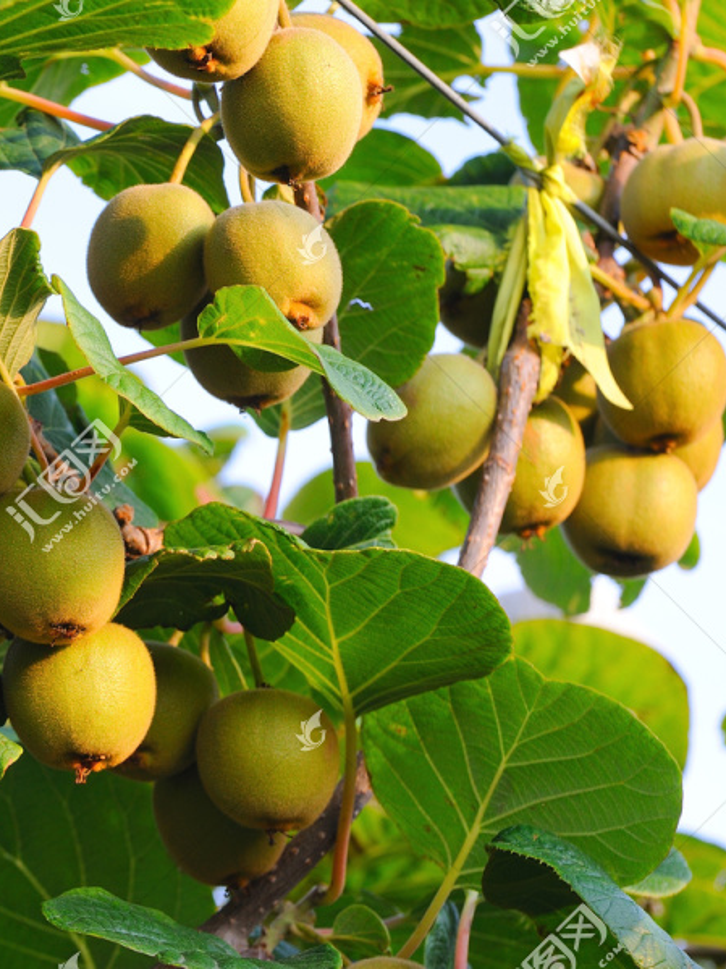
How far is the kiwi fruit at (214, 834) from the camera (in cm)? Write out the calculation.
Opposite edges: (155, 782), (273, 869)
Physical size ≈ 5.5 cm
Apparent size = sqrt((273 - 155)^2 + (869 - 782)^2) = 147 px
Focal length ≈ 4460 px
Distance from the camera = focal length * physical size / apparent size = 4460 * 5.5 / 147 = 166.9 cm
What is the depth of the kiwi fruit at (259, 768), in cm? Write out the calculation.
Opposite edges: (195, 758), (341, 758)
Physical size ≈ 5.3 cm
Apparent size = 341 - 195 = 146 px
Distance from the camera = focal length * physical size / apparent size = 4460 * 5.3 / 146 = 161.9 cm
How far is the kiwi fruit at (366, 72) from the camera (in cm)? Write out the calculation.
Opposite edges: (296, 13), (366, 135)
Physical size ≈ 5.4 cm
Apparent size = sqrt((366 - 296)^2 + (135 - 13)^2) = 141 px
Distance from the camera = focal length * physical size / apparent size = 4460 * 5.4 / 141 = 170.8 cm
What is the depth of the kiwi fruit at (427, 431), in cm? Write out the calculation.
Opposite edges: (431, 355), (431, 490)
Physical size ≈ 5.4 cm
Apparent size = 490 - 355 = 135 px
Distance from the camera = focal length * physical size / apparent size = 4460 * 5.4 / 135 = 178.4 cm
